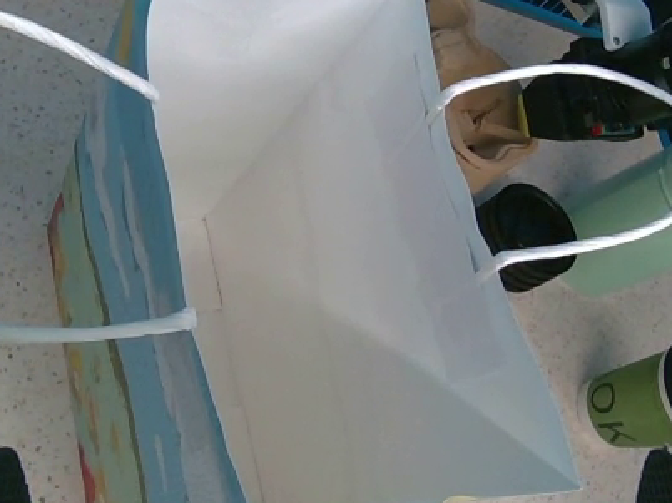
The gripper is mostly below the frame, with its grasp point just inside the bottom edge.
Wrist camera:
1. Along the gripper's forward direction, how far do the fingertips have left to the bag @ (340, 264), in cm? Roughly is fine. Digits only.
21
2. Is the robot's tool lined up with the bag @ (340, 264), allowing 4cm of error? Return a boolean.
false
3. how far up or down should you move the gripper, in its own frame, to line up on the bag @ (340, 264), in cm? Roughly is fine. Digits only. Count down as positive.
8
